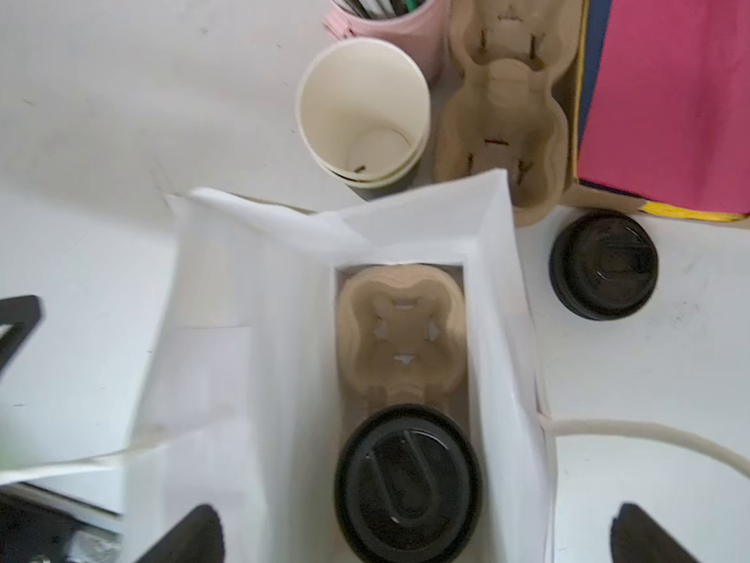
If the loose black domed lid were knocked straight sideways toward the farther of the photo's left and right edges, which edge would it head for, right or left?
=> left
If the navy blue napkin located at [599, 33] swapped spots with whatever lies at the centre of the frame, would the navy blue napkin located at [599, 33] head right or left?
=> left
